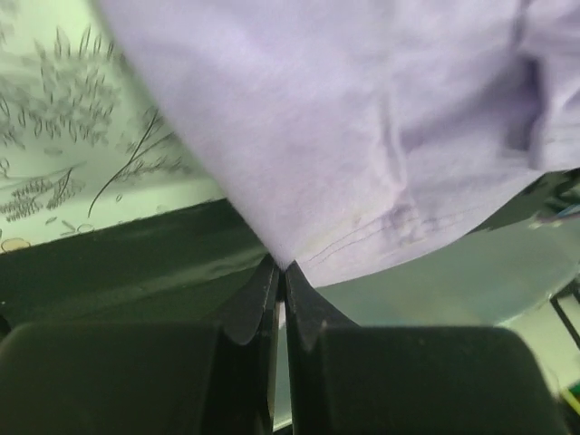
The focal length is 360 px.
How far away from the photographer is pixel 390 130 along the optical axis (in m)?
0.167

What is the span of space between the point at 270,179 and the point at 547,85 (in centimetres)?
14.2

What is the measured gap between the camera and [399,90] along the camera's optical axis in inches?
6.41

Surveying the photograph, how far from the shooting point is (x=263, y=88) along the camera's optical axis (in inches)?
5.40

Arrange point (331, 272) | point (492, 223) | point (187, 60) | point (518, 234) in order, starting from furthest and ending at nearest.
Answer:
point (518, 234), point (492, 223), point (331, 272), point (187, 60)

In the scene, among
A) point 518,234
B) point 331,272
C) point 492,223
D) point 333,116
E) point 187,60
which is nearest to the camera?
point 187,60

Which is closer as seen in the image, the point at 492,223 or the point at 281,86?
the point at 281,86

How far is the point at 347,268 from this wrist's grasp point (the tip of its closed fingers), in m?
0.046

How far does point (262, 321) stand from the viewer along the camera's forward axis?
0.080 meters

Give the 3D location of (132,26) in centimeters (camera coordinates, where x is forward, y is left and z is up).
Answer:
(11.4, 4.9, 6.3)

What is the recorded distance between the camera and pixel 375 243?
7.09 inches

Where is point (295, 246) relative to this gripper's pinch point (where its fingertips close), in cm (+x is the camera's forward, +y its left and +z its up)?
(0.9, -0.7, 0.7)

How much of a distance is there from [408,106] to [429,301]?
33.5 centimetres

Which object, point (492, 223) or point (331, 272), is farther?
point (492, 223)

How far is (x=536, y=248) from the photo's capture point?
46.5cm

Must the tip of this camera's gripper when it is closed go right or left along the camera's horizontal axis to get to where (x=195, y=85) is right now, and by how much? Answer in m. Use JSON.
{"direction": "left", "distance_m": 0.030}

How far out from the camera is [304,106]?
0.147m

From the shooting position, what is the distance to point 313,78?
14.3 centimetres

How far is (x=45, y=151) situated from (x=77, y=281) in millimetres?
81

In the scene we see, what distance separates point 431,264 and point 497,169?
19.4cm

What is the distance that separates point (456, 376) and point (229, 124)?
12.5cm

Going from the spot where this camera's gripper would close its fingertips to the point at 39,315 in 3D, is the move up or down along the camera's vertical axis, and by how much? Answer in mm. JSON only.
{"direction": "down", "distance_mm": 34}

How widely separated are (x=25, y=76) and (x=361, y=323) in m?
0.368

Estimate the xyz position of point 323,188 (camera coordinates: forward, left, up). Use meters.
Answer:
(0.163, -0.019, 0.015)

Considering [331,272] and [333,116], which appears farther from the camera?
[331,272]

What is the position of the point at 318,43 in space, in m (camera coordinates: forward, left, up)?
(0.138, -0.014, 0.070)

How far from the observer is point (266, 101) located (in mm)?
140
